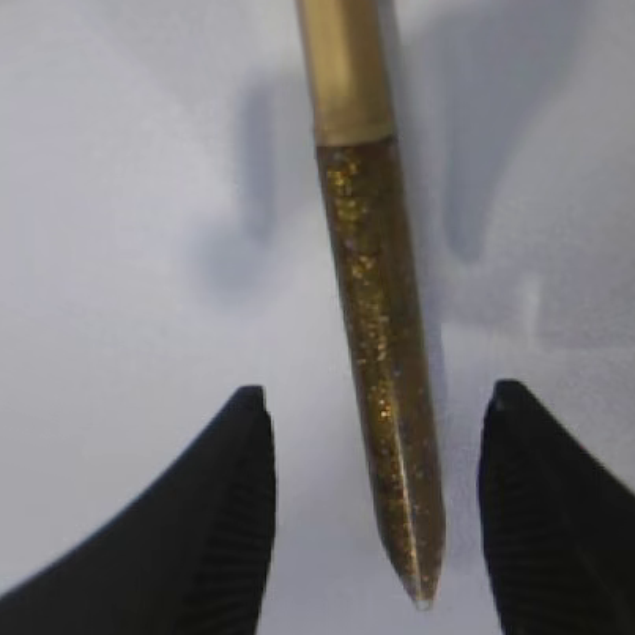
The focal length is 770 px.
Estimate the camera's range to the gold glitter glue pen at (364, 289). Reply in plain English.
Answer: That's 13.8cm.
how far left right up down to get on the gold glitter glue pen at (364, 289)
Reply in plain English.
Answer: Correction is 0.1cm left and 0.9cm up.
